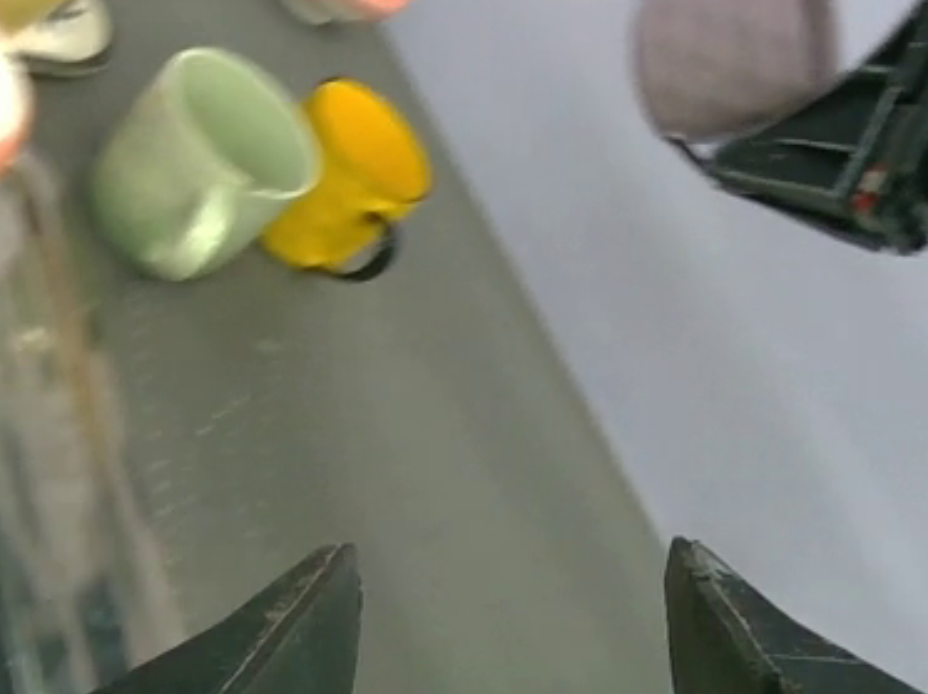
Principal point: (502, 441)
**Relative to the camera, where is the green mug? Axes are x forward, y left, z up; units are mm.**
515, 132, 156

